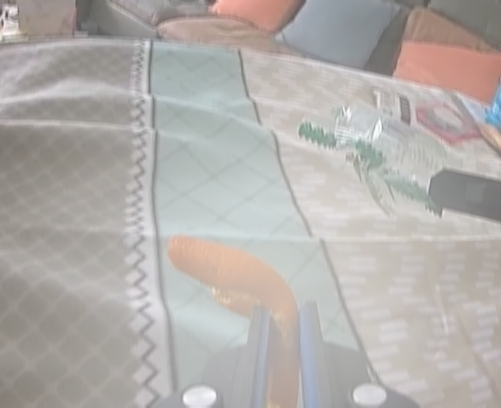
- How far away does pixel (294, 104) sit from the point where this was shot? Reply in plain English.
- It's roughly 34.7 cm from the lens.
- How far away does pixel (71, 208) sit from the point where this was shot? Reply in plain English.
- That's 19.5 cm.
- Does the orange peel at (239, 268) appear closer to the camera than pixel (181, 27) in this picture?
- Yes.
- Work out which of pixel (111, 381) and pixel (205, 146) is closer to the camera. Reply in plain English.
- Should be pixel (111, 381).
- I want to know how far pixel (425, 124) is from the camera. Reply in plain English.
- Looks like 39.0 cm.
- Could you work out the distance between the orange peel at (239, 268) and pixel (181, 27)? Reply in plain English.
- approx 160.6 cm
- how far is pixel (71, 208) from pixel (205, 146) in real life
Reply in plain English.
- Best guess: 9.7 cm.
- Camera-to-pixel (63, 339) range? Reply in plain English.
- Maybe 14.0 cm.
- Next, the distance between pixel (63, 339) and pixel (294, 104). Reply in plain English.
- Approximately 27.0 cm.
